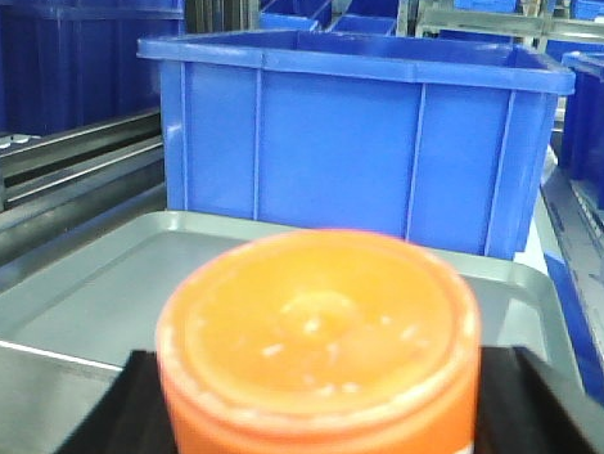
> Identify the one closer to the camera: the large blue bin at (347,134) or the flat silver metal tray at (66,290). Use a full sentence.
Out of the large blue bin at (347,134) and the flat silver metal tray at (66,290), closest to the camera is the flat silver metal tray.
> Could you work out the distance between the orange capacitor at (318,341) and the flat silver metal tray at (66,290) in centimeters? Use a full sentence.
The 3D distance between the orange capacitor at (318,341) and the flat silver metal tray at (66,290) comes to 40.5 centimetres.
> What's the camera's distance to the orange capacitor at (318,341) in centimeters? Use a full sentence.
The distance between the lens and the orange capacitor at (318,341) is 8.5 centimetres.
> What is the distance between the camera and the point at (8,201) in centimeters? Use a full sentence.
The camera sees the point at (8,201) at a depth of 52.6 centimetres.
